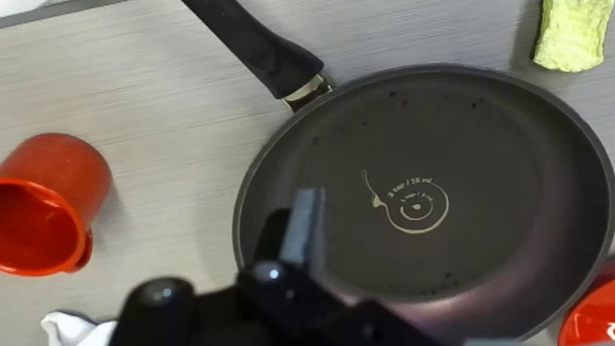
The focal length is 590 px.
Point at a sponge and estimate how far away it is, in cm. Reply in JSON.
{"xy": [575, 27], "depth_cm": 44.5}
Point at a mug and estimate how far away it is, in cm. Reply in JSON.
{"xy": [35, 205], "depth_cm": 49.8}
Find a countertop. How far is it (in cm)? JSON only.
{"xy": [185, 97], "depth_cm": 47.9}
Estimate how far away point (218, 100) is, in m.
0.48
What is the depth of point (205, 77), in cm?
47.1
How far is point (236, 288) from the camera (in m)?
0.12
